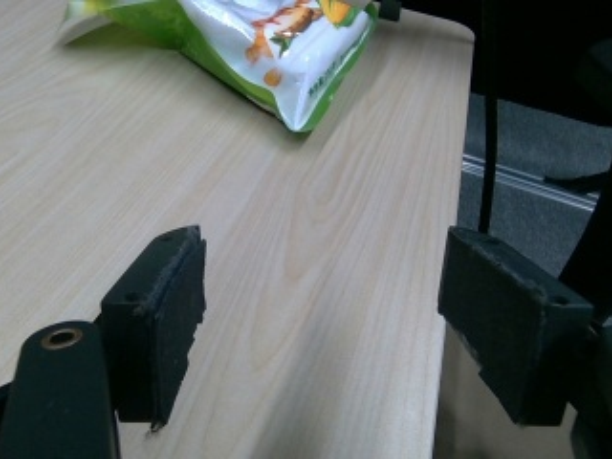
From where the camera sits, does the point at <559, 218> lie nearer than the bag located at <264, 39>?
No.

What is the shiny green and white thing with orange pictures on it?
It is a printed plastic packaging bag.

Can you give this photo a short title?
Wood-grain tabletop beneath a robot gripper

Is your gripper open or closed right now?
My gripper is open, with a wide gap between its jaws.

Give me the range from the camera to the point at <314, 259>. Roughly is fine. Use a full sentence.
The point at <314, 259> is at a depth of 19 cm.

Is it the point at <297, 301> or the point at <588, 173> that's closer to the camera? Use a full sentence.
The point at <297, 301> and the point at <588, 173> differ in depth, and the closer of them is the point at <297, 301>.

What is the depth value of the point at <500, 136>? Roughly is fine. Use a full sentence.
The z-distance from the camera to the point at <500, 136> is 147 cm.

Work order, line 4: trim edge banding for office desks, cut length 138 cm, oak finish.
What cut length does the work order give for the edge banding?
The work order gives a cut length of 138 cm.

